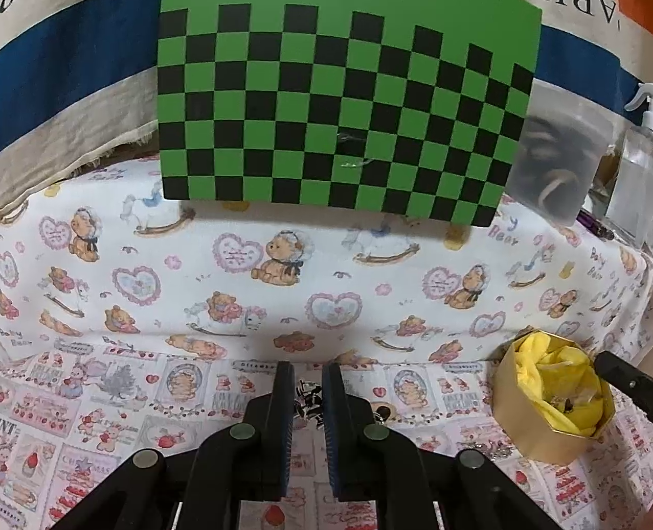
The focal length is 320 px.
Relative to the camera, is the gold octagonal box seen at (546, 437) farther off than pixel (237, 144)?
yes
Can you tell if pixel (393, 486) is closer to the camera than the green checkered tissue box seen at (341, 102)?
yes
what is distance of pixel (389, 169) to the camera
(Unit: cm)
That's 13.7 cm.
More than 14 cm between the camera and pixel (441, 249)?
yes
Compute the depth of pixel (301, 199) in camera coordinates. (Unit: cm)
14.3 cm.
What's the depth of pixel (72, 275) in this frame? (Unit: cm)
I'd say 16.8 cm.
